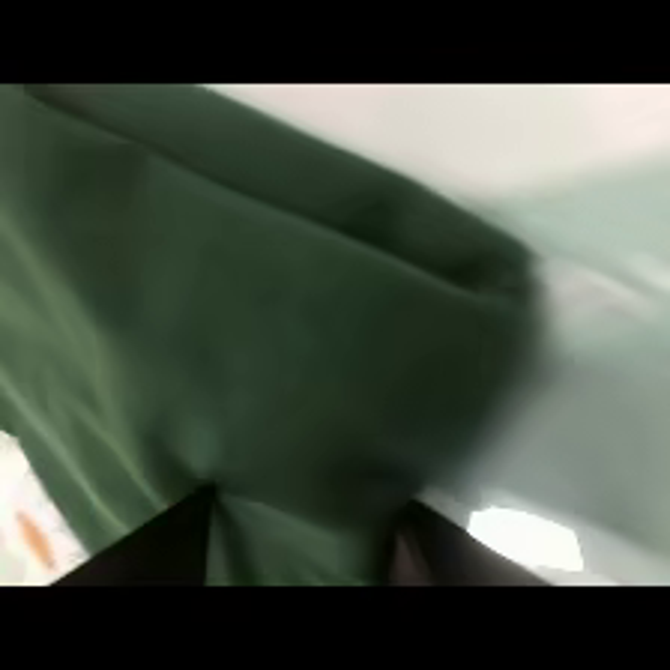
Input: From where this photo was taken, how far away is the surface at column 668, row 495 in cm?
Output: The surface at column 668, row 495 sits about 13.1cm away.
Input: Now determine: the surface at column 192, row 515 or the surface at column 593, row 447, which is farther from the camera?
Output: It would be the surface at column 192, row 515.
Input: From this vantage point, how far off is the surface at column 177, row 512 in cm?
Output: The surface at column 177, row 512 sits about 16.9cm away.
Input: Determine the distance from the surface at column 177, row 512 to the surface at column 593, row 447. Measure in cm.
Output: 9.6cm
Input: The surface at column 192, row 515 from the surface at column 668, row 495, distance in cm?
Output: Estimated: 10.5cm.
